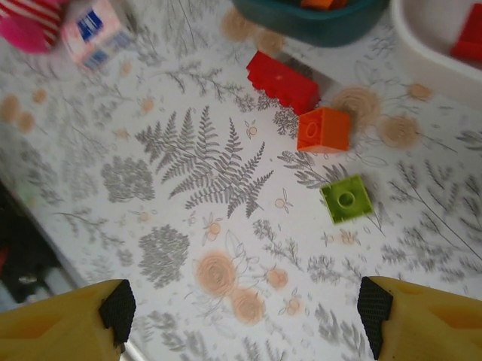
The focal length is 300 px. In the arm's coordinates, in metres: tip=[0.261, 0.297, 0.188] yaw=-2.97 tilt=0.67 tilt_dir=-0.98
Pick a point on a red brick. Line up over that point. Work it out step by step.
Red brick: pixel (282, 80)
Where the gripper would land: (304, 251)
Gap right in the picture: about -0.007 m
Gap up in the picture: about 0.142 m
Picture right, in the arm's axes = (cos(yaw), sin(yaw)) = (cos(-2.97), sin(-2.97)) = (-0.985, -0.171)
Picture up, in the arm's axes = (-sin(yaw), cos(yaw)) = (0.171, -0.985)
Move = gap right * picture right + gap up * picture up = -0.007 * (-0.985, -0.171) + 0.142 * (0.171, -0.985) = (0.031, -0.139) m
New position = tip + move = (0.261, 0.297) + (0.031, -0.139) = (0.292, 0.158) m
Distance to move = sqrt(0.031^2 + (-0.139)^2) = 0.142 m
Lined up already (within 0.02 m)? 0.142 >= 0.02, so no
